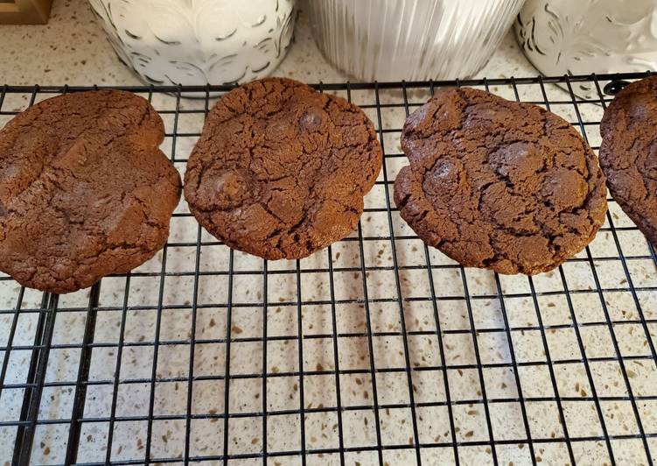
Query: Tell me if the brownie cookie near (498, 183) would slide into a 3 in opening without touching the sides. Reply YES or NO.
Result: NO.
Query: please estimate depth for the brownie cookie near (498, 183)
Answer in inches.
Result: Roughly 14.3 in.
